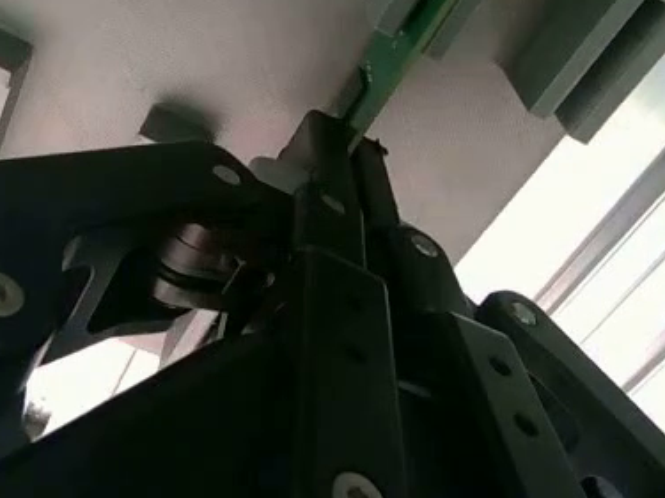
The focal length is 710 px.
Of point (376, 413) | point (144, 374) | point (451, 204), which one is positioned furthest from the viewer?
point (144, 374)

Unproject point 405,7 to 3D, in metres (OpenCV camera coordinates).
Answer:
(0.014, -0.045, 0.130)

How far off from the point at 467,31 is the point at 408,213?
0.049 meters

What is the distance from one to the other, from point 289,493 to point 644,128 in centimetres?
14.6

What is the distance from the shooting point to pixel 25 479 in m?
0.061

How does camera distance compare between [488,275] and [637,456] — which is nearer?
[637,456]

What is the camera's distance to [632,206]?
18.9cm

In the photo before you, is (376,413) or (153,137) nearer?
(376,413)

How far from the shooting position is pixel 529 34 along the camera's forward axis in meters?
0.151

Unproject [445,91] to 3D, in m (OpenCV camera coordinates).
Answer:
(0.026, -0.036, 0.161)

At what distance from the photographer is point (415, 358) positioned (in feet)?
0.351

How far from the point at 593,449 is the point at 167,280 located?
69 millimetres

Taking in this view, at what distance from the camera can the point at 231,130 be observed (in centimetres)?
16.6

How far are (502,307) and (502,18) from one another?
6.5 cm

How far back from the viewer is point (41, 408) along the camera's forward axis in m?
0.234

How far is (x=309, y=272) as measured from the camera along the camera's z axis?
3.77 inches

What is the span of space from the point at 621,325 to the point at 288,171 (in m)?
0.128

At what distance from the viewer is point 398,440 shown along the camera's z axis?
0.253ft

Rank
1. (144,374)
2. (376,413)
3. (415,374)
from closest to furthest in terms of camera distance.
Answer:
(376,413), (415,374), (144,374)

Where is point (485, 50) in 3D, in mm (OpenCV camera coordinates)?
(34, -44, 155)

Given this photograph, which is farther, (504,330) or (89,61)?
(89,61)

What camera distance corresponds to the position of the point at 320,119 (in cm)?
15.3

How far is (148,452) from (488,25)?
0.119 metres
